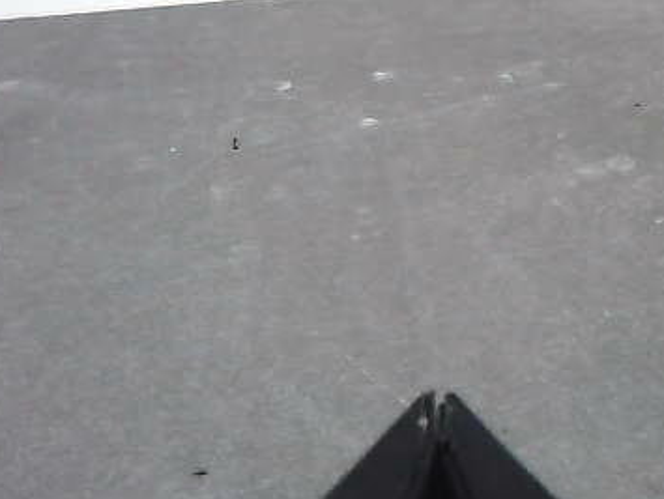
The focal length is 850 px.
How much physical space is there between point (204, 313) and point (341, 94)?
0.223 meters

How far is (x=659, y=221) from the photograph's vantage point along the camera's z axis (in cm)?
37.5

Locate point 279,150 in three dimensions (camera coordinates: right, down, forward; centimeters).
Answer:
(-2.8, -5.5, 47.4)

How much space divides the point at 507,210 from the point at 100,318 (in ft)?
0.613

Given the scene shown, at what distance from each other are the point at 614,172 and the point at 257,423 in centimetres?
22.9

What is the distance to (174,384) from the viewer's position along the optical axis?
0.321 metres

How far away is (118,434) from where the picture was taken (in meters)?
0.303

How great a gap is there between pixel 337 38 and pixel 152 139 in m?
0.183

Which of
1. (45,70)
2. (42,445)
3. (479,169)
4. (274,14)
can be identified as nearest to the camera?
(42,445)

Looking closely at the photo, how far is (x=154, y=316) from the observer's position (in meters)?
0.357

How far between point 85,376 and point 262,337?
66 mm

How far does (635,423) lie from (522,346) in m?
0.054

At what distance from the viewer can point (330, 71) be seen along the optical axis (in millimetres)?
564

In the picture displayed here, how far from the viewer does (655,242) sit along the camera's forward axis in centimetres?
36.3

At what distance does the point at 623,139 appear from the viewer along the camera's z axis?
44.6 cm

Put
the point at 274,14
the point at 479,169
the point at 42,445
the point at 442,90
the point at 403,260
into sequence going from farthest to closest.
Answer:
the point at 274,14 → the point at 442,90 → the point at 479,169 → the point at 403,260 → the point at 42,445

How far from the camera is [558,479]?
261 mm

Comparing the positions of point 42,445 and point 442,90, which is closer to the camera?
point 42,445

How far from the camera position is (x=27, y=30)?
2.252ft

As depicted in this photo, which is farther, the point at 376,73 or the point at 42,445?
the point at 376,73

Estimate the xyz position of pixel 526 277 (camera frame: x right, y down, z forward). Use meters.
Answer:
(0.082, 0.012, 0.352)

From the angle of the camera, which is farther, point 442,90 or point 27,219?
point 442,90

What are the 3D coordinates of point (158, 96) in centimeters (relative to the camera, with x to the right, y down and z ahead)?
(-10.8, -9.7, 55.4)
